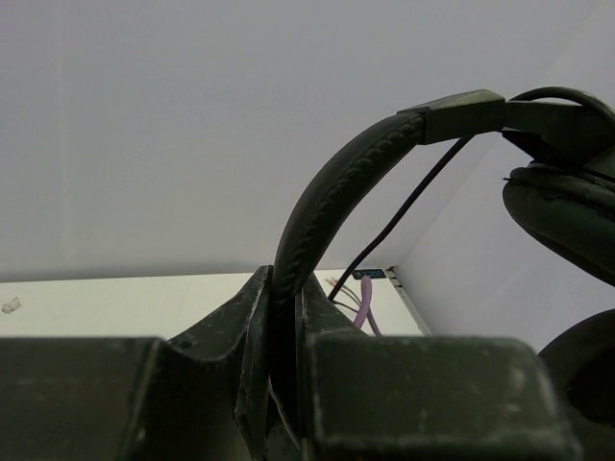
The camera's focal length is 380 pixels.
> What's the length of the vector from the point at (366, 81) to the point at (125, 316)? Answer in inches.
23.3
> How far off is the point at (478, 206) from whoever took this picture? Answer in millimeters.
873
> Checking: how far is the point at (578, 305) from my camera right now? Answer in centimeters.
69.4
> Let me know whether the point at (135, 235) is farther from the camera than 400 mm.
Yep
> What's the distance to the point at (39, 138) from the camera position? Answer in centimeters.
51.3
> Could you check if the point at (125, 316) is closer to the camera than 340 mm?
Nope
